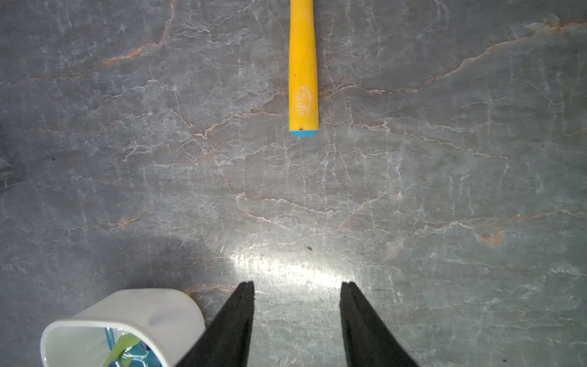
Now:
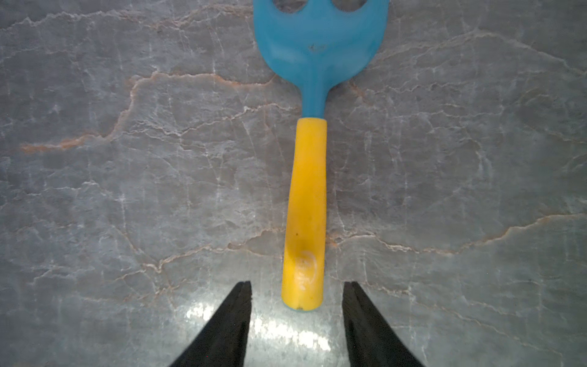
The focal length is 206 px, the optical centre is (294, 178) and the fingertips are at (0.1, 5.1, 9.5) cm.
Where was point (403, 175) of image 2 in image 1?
[376, 31]
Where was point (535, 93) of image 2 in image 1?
out of view
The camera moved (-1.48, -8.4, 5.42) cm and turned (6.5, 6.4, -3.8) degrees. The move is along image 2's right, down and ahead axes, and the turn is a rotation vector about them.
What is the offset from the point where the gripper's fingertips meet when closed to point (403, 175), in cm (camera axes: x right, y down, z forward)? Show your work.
In image 1: (376, 31)
Lens distortion: small, but non-square pixels can throw off triangulation
Depth ≈ 12.8 cm
Right of the camera = (x - centre x) · depth / focal length = (403 - 294) · 12.8 / 206 = 6.8 cm
Down from the camera = (y - centre y) · depth / focal length = (175 - 178) · 12.8 / 206 = -0.2 cm
Offset = (right, down, depth) - fingertips = (6.8, -0.2, 12.8) - (0.1, 5.1, 9.5) = (6.7, -5.3, 3.3) cm
Between the fingers? no
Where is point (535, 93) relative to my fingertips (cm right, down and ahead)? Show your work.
In image 1: out of view, so can't triangulate
Depth ≈ 11.8 cm
Right of the camera ≈ 13.9 cm
Down from the camera ≈ -4.5 cm
Offset = (right, down, depth) - fingertips = (13.9, -4.5, 11.8) - (0.1, 5.1, 9.5) = (13.8, -9.6, 2.3) cm
Between the fingers? no
